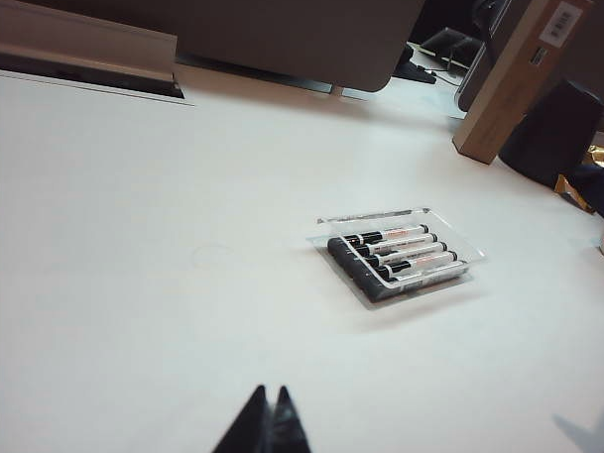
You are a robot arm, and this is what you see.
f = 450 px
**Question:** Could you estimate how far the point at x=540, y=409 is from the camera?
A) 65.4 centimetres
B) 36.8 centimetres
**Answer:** B) 36.8 centimetres

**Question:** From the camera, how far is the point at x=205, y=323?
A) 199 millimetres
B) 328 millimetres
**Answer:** B) 328 millimetres

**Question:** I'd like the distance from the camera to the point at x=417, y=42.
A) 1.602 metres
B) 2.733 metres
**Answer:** A) 1.602 metres

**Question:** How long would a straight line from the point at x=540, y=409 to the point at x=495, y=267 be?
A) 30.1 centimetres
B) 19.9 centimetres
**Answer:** B) 19.9 centimetres

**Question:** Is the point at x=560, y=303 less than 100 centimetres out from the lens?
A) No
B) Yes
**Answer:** B) Yes

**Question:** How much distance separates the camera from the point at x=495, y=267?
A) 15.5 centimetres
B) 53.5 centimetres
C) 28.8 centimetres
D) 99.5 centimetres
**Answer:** B) 53.5 centimetres

